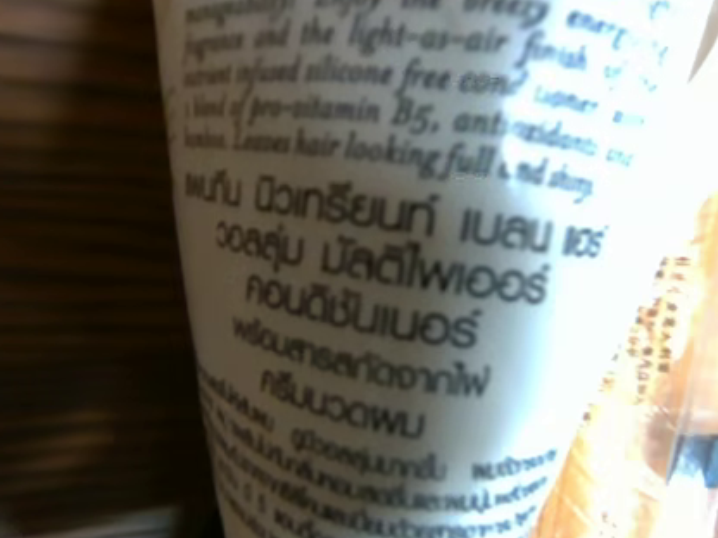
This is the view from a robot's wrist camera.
the surface at (147, 33) depth	8.2 cm
range the surface at (21, 240) to the surface at (33, 143)	1.4 cm
depth of the surface at (21, 240)	8.1 cm
the surface at (33, 143) camera distance	7.9 cm
